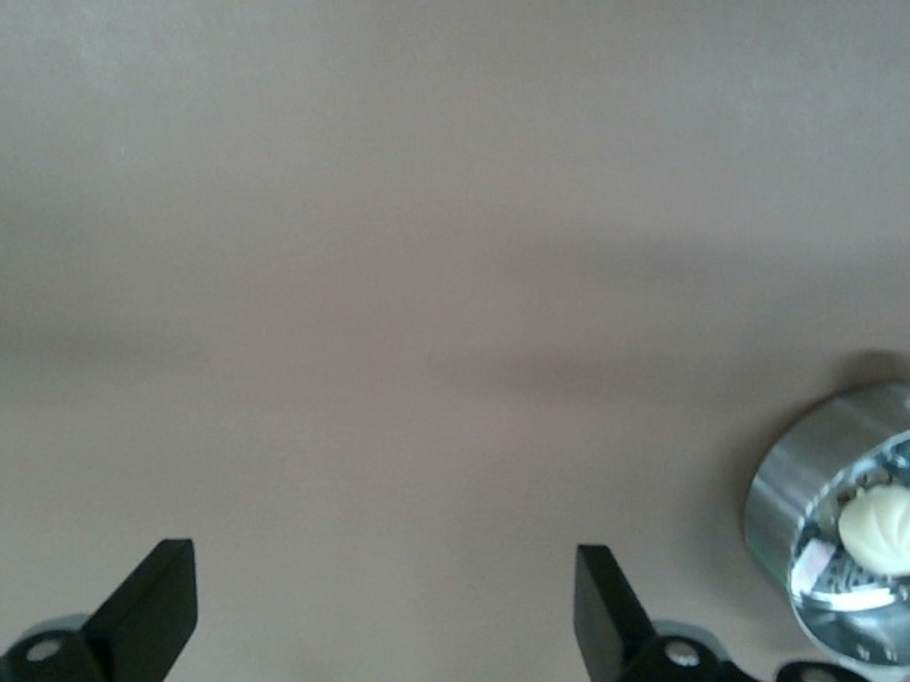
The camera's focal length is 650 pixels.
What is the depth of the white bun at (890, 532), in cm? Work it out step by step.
Physical size ~ 8.2 cm
Edges: (890, 485), (890, 579)
Apparent size = 579 - 485 = 94 px
Distance = focal length * physical size / apparent size = 650 * 8.2 / 94 = 56.7 cm
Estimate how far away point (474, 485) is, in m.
0.579
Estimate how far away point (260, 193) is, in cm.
49.8
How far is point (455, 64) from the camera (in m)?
0.475
